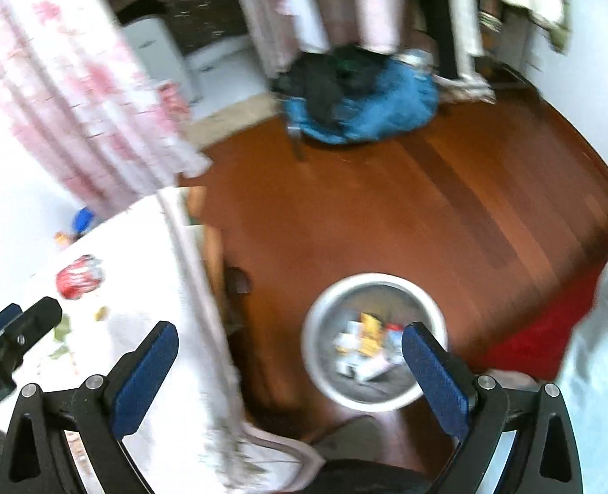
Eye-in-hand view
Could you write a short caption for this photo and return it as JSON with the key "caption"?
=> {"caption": "A robot gripper's view of a room with a reddish-brown wooden floor, a round bin and a cloth-covered table"}
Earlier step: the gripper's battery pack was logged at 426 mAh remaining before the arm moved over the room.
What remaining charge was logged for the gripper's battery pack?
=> 426 mAh
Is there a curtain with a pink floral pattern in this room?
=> Yes, at the upper left.
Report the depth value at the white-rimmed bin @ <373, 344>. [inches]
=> 23.9in
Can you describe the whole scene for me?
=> The camera looks down into a room with a reddish-brown wooden floor, where a round bin holds some crumpled litter. A table with a pale cloth is on the left beneath a pink floral curtain, and clothes hang at the back above a blue and black pile. Dark gripper fingers with blue pads reach in from the bottom of the view.
